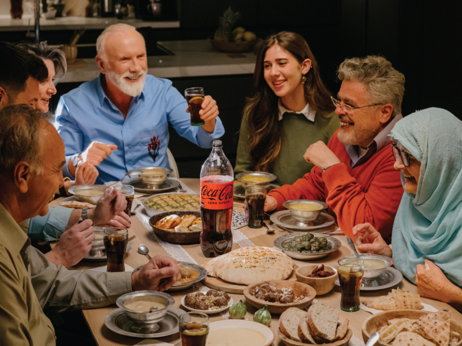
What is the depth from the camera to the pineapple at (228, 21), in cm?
507.0
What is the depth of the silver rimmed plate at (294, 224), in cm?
225.8
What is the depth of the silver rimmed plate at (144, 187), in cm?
276.0
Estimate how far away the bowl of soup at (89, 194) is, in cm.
248.0
